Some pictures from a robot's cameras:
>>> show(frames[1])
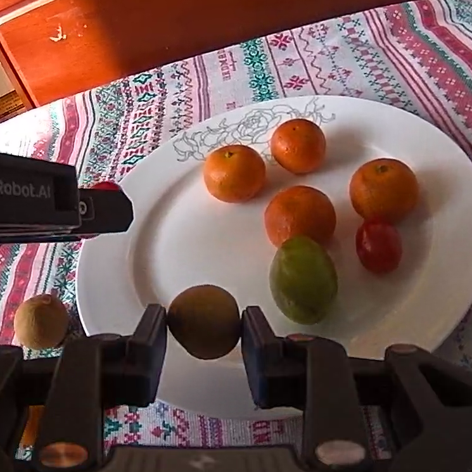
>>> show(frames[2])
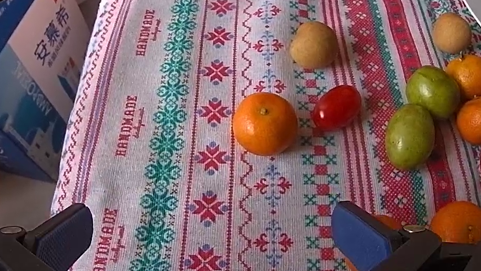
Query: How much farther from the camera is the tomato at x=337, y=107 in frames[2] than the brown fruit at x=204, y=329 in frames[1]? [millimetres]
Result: 64mm
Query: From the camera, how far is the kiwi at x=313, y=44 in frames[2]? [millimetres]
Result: approximately 218mm
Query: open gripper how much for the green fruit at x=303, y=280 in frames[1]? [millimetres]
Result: approximately 30mm
